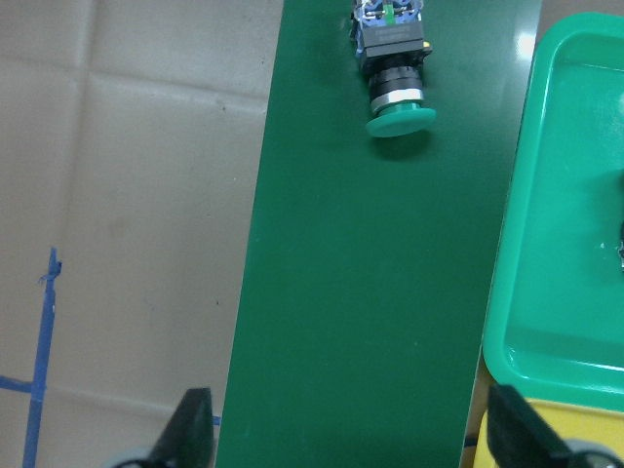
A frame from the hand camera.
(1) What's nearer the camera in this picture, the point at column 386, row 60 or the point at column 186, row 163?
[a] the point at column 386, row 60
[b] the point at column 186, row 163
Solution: [a]
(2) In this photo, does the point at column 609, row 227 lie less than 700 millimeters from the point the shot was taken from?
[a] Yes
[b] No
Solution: [a]
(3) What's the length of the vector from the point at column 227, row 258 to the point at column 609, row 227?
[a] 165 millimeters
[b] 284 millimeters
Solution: [b]
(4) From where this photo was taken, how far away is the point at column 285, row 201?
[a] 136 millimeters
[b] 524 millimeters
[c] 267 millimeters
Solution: [c]
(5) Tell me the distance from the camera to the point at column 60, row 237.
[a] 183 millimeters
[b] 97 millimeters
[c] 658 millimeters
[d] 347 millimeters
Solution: [d]
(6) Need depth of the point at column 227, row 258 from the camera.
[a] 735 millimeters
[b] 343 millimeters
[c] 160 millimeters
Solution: [b]
